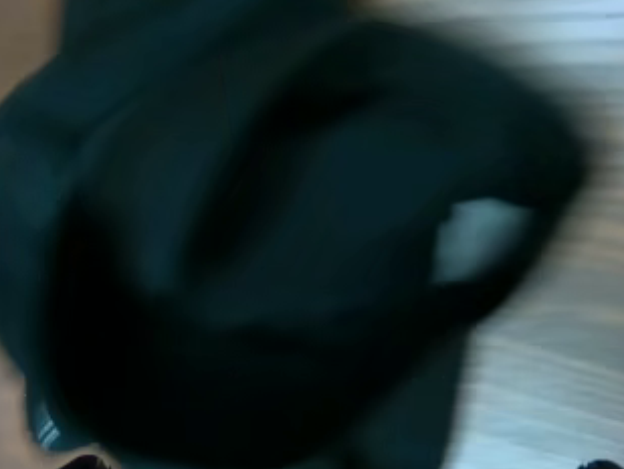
Question: From where this photo was taken, how far away is the point at column 423, row 166?
Answer: 23.5 centimeters

Question: Tell me the distance from the camera to the point at column 530, row 201.
Answer: 23.9 centimeters

Question: Give me the range from the camera to the point at column 526, row 417.
Answer: 26.2 centimeters

Question: What is the depth value of the point at column 550, row 255?
Answer: 24.7 centimeters

Question: From this vantage point, how far off is the point at column 435, row 294?
Answer: 24.7 centimeters

Question: camera to the point at column 497, row 336 distance pls
Answer: 26.1 centimeters

Question: Is the camera more than 48 centimeters away from the point at column 566, row 182?
Answer: No

Question: How far do you reckon the point at column 550, row 255 is from the point at column 530, row 201?
Answer: 2.4 centimeters

